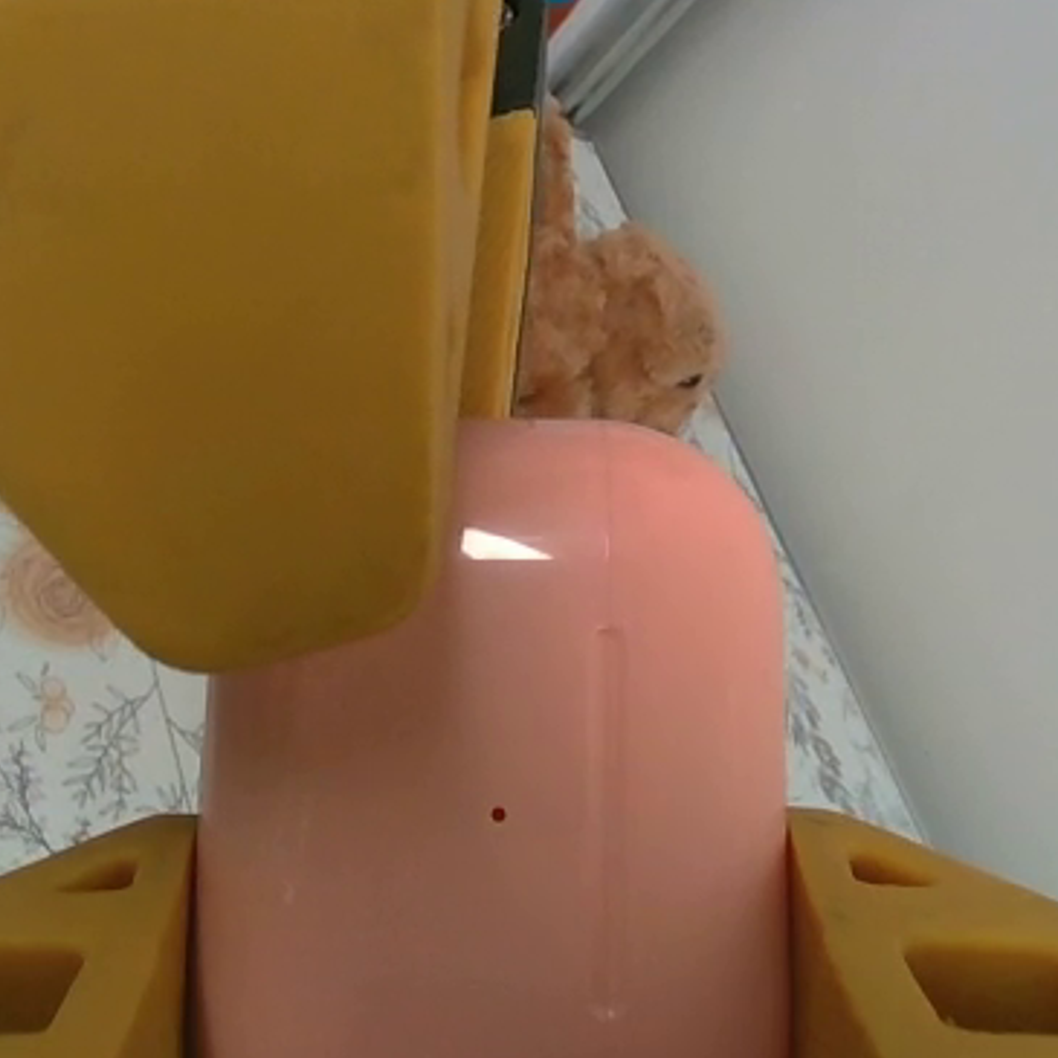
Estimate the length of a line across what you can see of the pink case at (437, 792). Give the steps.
Actual size ≈ 4.3 cm
Endpoints: (207, 792), (784, 792)
Apparent size = 784 - 207 = 577 px
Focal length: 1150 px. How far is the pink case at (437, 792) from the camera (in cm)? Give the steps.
Depth = focal length * actual size / apparent size = 1150 * 4.3 / 577 = 8.6 cm
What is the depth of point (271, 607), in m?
0.061
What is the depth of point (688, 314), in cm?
59.6
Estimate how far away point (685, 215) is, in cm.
86.4
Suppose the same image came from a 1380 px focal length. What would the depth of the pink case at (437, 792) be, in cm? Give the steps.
Depth = focal length * actual size / apparent size = 1380 * 4.3 / 577 = 10.3 cm
